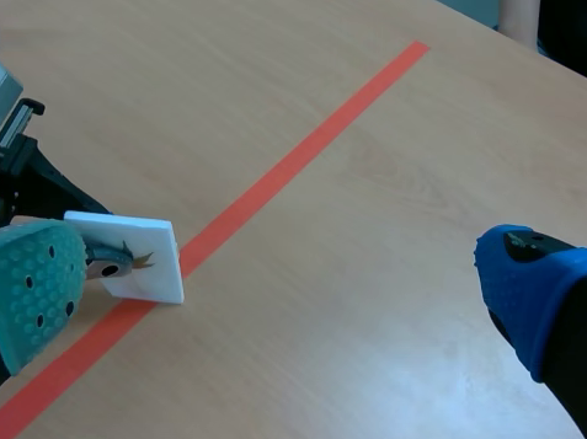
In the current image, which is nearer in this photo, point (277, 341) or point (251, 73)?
point (277, 341)

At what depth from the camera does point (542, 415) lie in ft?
1.064

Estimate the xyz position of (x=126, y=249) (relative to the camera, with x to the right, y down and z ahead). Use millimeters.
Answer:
(-101, 18, 297)

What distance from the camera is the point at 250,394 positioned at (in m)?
0.319

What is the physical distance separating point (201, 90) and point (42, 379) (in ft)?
0.946

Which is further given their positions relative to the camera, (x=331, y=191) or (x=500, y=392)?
(x=331, y=191)

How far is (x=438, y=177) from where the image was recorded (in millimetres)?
440

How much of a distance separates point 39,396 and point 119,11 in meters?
0.404

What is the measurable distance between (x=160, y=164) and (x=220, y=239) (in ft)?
0.302

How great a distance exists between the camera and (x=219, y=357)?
332 mm

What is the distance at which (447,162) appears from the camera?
1.483 ft

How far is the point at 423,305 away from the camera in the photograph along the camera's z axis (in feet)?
1.198

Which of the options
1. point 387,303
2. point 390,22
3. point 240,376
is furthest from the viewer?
point 390,22

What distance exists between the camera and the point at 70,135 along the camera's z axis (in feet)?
1.410

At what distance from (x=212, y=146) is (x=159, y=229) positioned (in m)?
0.170

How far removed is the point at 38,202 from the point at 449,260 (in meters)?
0.298

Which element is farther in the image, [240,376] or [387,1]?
[387,1]

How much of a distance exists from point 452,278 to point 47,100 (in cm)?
39.0

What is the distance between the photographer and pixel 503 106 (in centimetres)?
50.5

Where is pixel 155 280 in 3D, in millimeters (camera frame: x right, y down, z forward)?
(-91, 41, 326)

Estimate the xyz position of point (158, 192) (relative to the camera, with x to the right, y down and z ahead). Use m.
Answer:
(-0.111, -0.022, 0.404)

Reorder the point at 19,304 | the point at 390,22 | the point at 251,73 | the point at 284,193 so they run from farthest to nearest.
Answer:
the point at 390,22 → the point at 251,73 → the point at 284,193 → the point at 19,304

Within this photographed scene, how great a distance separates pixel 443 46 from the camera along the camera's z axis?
1.822 feet
